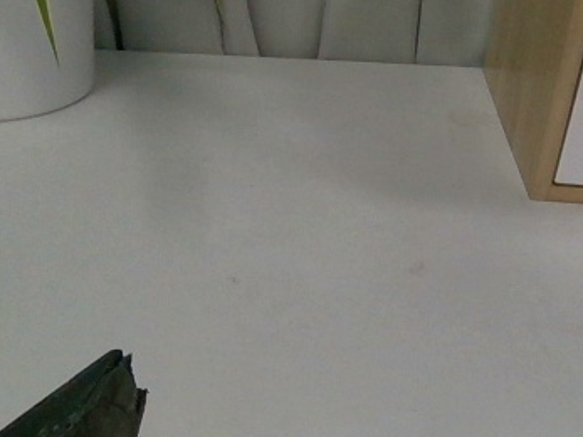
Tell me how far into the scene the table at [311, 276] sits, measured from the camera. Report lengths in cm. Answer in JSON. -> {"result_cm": 36.5}
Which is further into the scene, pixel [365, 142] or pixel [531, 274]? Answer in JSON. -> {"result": "pixel [365, 142]"}
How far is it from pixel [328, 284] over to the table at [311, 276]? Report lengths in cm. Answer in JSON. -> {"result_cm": 1.2}
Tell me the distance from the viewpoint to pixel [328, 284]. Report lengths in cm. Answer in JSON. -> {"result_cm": 35.8}
